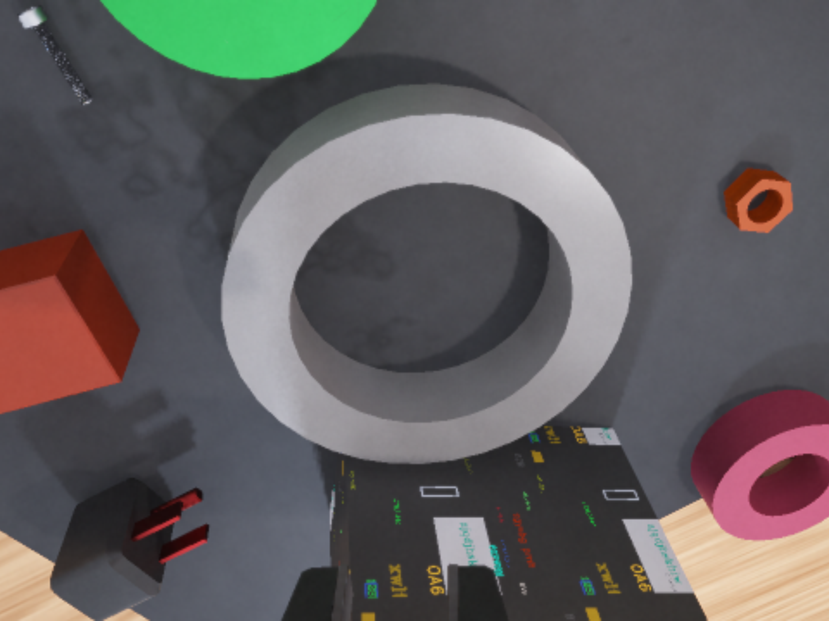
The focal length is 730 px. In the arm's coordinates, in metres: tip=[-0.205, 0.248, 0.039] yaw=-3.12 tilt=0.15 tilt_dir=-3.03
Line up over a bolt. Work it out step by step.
Bolt: pixel (56, 50)
Going straight down, the gripper lands at: (367, 289)
Offset right in the image ≈ -0.065 m
Offset up in the image ≈ 0.072 m
Image right, in the arm's axes = (cos(yaw), sin(yaw)) = (cos(-3.12), sin(-3.12)) = (-1.000, -0.022)
Image up, in the arm's axes = (-sin(yaw), cos(yaw)) = (0.022, -1.000)
Move = offset right · image right + offset up · image up = -0.065 · (-1.000, -0.022) + 0.072 · (0.022, -1.000) = (0.067, -0.071) m
Goal = tip + move = (-0.205, 0.248) + (0.067, -0.071) = (-0.138, 0.177) m
Length of the move = √(0.067² + (-0.071)²) = 0.098 m
Lined up before the move (within 0.02 m)? 0.098 ≥ 0.02, so no
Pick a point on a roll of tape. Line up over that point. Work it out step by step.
Roll of tape: pixel (373, 163)
Going straight down, the gripper lands at: (367, 289)
Offset right in the image ≈ 0.003 m
Offset up in the image ≈ 0.049 m
Image right, in the arm's axes = (cos(yaw), sin(yaw)) = (cos(-3.12), sin(-3.12)) = (-1.000, -0.022)
Image up, in the arm's axes = (-sin(yaw), cos(yaw)) = (0.022, -1.000)
Move = offset right · image right + offset up · image up = 0.003 · (-1.000, -0.022) + 0.049 · (0.022, -1.000) = (-0.002, -0.049) m
Goal = tip + move = (-0.205, 0.248) + (-0.002, -0.049) = (-0.207, 0.199) m
Length of the move = √((-0.002)² + (-0.049)²) = 0.049 m
Lined up before the move (within 0.02 m)? 0.049 ≥ 0.02, so no
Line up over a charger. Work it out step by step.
Charger: pixel (121, 547)
Going straight down, the gripper lands at: (367, 289)
Offset right in the image ≈ -0.078 m
Offset up in the image ≈ -0.063 m
Image right, in the arm's axes = (cos(yaw), sin(yaw)) = (cos(-3.12), sin(-3.12)) = (-1.000, -0.022)
Image up, in the arm's axes = (-sin(yaw), cos(yaw)) = (0.022, -1.000)
Move = offset right · image right + offset up · image up = -0.078 · (-1.000, -0.022) + (-0.063) · (0.022, -1.000) = (0.077, 0.065) m
Goal = tip + move = (-0.205, 0.248) + (0.077, 0.065) = (-0.128, 0.313) m
Length of the move = √(0.077² + 0.065²) = 0.101 m
Lined up before the move (within 0.02 m)? 0.101 ≥ 0.02, so no
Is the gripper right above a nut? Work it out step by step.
Nut: pixel (767, 207)
Going straight down, the gripper lands at: (367, 289)
Offset right in the image ≈ 0.119 m
Offset up in the image ≈ 0.019 m
Image right, in the arm's axes = (cos(yaw), sin(yaw)) = (cos(-3.12), sin(-3.12)) = (-1.000, -0.022)
Image up, in the arm's axes = (-sin(yaw), cos(yaw)) = (0.022, -1.000)
Move = offset right · image right + offset up · image up = 0.119 · (-1.000, -0.022) + 0.019 · (0.022, -1.000) = (-0.119, -0.022) m
Goal = tip + move = (-0.205, 0.248) + (-0.119, -0.022) = (-0.324, 0.226) m
Length of the move = √((-0.119)² + (-0.022)²) = 0.121 m
Lined up (within 0.02 m)? 0.121 ≥ 0.02, so no
